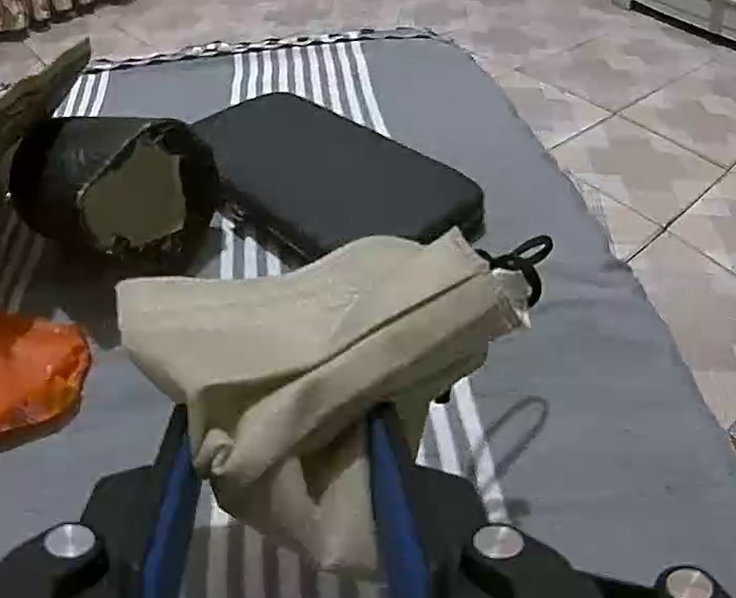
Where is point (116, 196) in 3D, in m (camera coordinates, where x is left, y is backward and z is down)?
(0.094, -0.227, -0.038)

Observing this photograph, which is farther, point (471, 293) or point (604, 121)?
point (604, 121)

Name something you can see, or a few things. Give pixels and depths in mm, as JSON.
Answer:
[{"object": "black roll", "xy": [111, 183], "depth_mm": 223}, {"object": "beige cloth pouch", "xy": [310, 337], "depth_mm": 115}]

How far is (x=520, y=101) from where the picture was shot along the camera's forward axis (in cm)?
140.8

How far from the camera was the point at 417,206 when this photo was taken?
0.867 feet

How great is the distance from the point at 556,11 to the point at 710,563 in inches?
81.22

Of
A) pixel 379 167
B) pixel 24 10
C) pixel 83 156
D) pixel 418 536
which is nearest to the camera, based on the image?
pixel 418 536

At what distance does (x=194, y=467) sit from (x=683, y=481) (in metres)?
0.158

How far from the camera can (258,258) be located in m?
0.270

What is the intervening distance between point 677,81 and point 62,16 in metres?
2.172

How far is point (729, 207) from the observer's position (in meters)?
1.096

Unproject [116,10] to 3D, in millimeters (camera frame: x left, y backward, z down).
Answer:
(928, -2134, -1088)

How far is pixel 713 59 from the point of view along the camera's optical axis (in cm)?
161.9

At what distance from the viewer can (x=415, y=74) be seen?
39.6 cm

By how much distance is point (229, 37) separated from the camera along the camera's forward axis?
180.4cm

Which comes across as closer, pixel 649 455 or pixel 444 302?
pixel 444 302

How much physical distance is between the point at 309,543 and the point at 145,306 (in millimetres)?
57

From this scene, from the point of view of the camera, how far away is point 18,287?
0.258 meters
